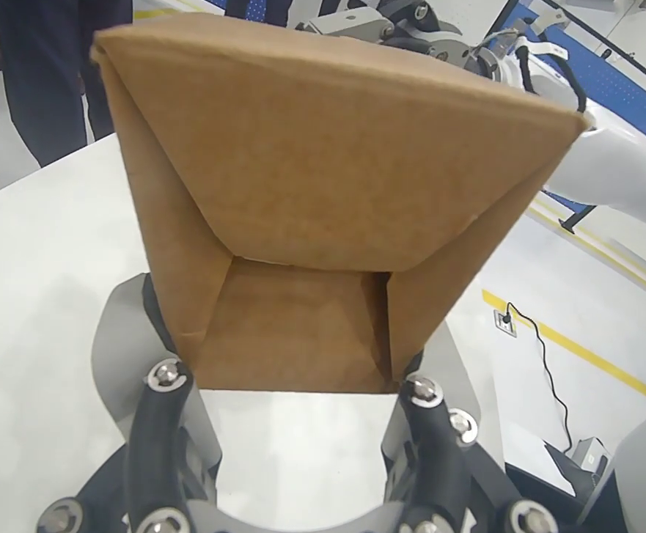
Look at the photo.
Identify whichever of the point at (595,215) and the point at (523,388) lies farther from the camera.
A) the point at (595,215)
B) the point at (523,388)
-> A
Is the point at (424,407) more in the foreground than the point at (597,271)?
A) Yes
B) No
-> A
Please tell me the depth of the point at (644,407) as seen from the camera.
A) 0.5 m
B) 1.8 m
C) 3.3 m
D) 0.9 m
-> B
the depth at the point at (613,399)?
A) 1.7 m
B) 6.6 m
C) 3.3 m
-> A
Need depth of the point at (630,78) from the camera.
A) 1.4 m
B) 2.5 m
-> B
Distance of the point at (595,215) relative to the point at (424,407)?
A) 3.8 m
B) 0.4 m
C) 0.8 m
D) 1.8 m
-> A
